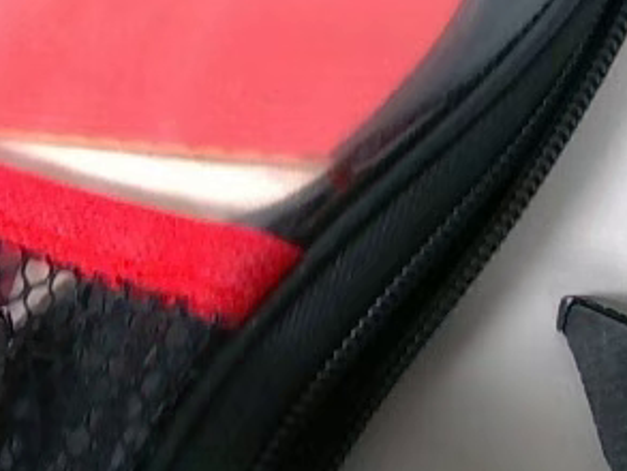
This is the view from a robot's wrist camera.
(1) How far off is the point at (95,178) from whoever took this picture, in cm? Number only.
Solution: 11.3
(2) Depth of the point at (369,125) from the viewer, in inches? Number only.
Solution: 4.0
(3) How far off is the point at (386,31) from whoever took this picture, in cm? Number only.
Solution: 10.6
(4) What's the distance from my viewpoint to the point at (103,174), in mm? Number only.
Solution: 113
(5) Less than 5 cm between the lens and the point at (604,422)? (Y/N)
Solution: N.
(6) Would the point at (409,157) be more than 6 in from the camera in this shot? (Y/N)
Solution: N.
